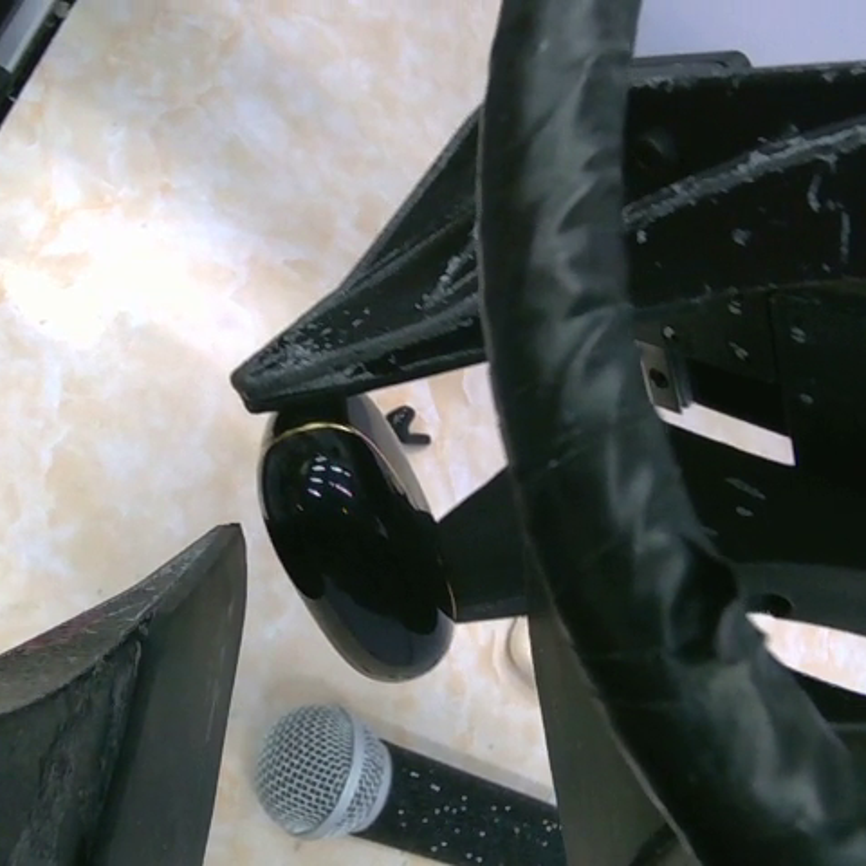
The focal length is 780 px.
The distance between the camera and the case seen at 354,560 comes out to 137 mm.
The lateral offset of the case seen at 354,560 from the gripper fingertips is 5 mm left.
